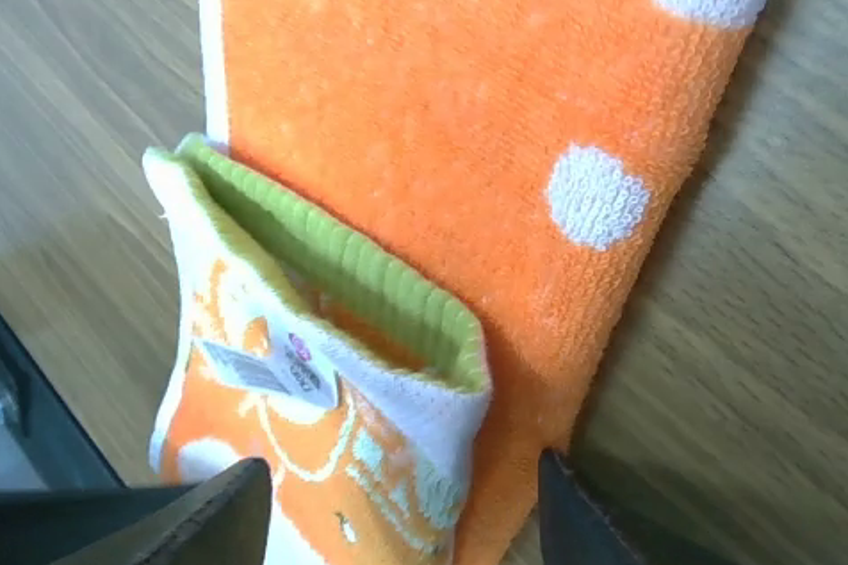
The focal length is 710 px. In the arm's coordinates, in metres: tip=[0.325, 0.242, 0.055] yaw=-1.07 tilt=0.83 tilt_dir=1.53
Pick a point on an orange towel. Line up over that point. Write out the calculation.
Orange towel: pixel (497, 107)
Spot straight below the gripper: (416, 462)
Gap right in the picture ≈ 0.011 m
Gap up in the picture ≈ 0.072 m
Picture right, in the arm's axes = (cos(yaw), sin(yaw)) = (cos(-1.07), sin(-1.07)) = (0.480, -0.877)
Picture up, in the arm's axes = (-sin(yaw), cos(yaw)) = (0.877, 0.480)
Move = gap right * picture right + gap up * picture up = 0.011 * (0.480, -0.877) + 0.072 * (0.877, 0.480) = (0.068, 0.025) m
Goal = tip + move = (0.325, 0.242) + (0.068, 0.025) = (0.393, 0.267) m
Length of the move = sqrt(0.068^2 + 0.025^2) = 0.072 m
Lined up before moving (within 0.02 m)? 0.072 >= 0.02, so no
